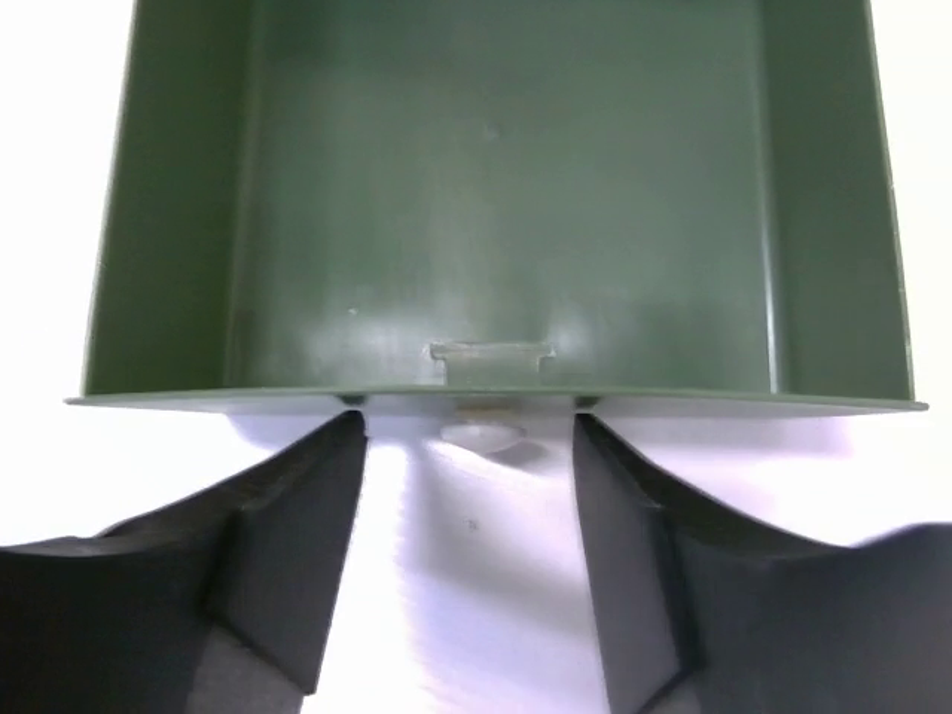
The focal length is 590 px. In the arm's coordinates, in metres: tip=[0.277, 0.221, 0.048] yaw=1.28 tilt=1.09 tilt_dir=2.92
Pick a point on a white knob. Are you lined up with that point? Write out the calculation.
White knob: pixel (479, 435)
Where the gripper would land if lowered vertically: (483, 436)
Gap right in the picture: about -0.001 m
Gap up in the picture: about 0.001 m
Picture right, in the arm's axes = (cos(yaw), sin(yaw)) = (cos(1.28), sin(1.28)) = (0.287, 0.958)
Picture up, in the arm's axes = (-sin(yaw), cos(yaw)) = (-0.958, 0.287)
Move = gap right * picture right + gap up * picture up = -0.001 * (0.287, 0.958) + 0.001 * (-0.958, 0.287) = (-0.001, -0.001) m
Goal = tip + move = (0.277, 0.221) + (-0.001, -0.001) = (0.276, 0.220) m
Length of the move = sqrt((-0.001)^2 + (-0.001)^2) = 0.001 m
Lined up (within 0.02 m)? 0.001 < 0.02, so yes
